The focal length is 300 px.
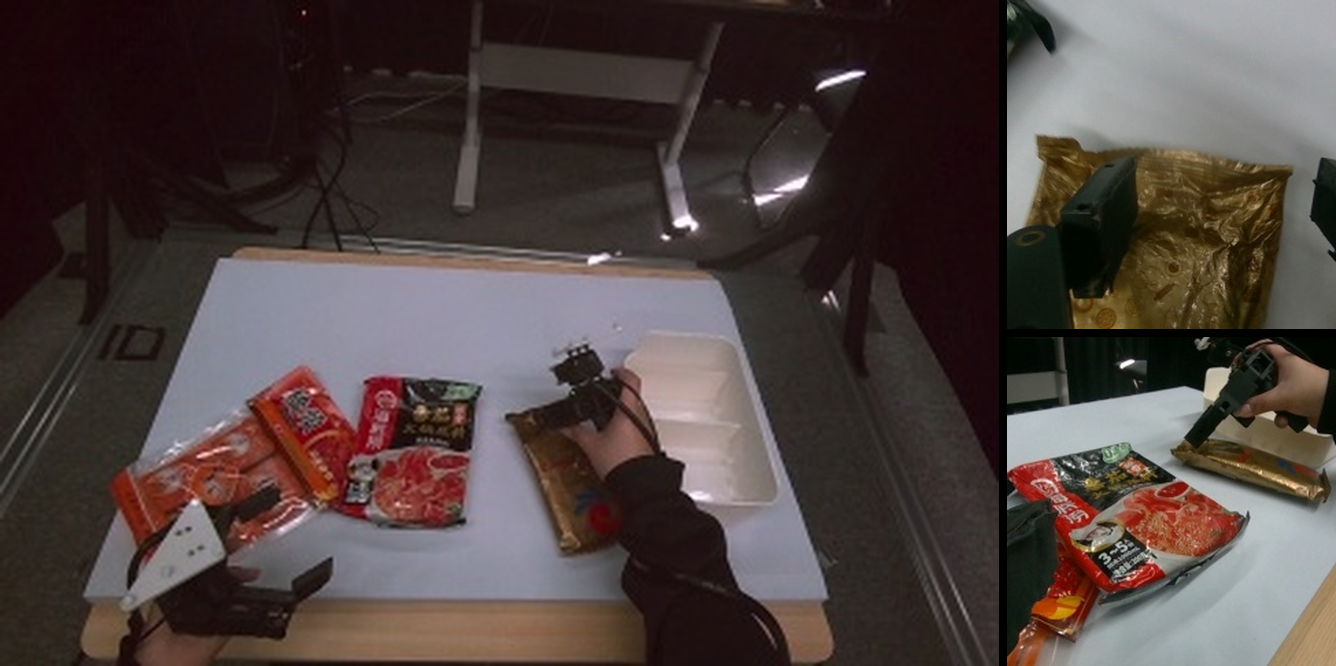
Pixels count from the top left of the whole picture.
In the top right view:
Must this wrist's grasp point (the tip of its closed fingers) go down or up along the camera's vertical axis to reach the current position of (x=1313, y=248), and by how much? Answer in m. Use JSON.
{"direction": "down", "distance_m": 0.026}

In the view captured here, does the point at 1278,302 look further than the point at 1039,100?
No

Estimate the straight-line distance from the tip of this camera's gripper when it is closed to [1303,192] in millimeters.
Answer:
39

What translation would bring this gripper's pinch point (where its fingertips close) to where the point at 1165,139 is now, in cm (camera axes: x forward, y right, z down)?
(2.1, -2.0, -2.0)

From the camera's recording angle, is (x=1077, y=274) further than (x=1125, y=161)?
No

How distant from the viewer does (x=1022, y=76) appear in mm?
147

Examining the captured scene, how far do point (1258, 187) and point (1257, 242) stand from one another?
19 millimetres

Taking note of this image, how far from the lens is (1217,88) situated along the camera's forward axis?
0.135m

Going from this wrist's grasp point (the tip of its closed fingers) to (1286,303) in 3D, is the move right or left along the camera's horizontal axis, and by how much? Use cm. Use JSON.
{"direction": "right", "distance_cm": 2.7}

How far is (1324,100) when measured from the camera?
12.8 centimetres

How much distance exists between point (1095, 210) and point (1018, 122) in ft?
0.319

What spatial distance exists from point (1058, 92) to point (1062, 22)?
37 millimetres

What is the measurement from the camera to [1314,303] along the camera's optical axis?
0.112 meters

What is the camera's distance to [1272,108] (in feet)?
0.427

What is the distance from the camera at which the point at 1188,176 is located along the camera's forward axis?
10.6 cm

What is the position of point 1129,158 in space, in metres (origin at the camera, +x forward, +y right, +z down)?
(0.092, -0.012, -0.002)

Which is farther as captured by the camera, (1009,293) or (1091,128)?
(1091,128)

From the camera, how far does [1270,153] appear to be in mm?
126

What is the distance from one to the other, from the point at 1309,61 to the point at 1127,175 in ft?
0.341

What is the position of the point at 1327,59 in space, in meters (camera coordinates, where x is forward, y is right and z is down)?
(0.132, 0.072, -0.049)

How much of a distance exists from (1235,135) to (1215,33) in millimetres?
51

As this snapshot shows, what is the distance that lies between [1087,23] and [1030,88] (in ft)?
0.136

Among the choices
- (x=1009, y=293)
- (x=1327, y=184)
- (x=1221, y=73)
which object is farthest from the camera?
(x=1221, y=73)

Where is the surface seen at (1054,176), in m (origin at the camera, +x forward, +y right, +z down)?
(0.100, -0.038, 0.004)

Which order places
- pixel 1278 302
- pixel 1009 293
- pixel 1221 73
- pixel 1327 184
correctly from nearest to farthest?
pixel 1009 293 < pixel 1327 184 < pixel 1278 302 < pixel 1221 73

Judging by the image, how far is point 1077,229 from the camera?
66 mm

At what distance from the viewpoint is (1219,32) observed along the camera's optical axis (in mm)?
141
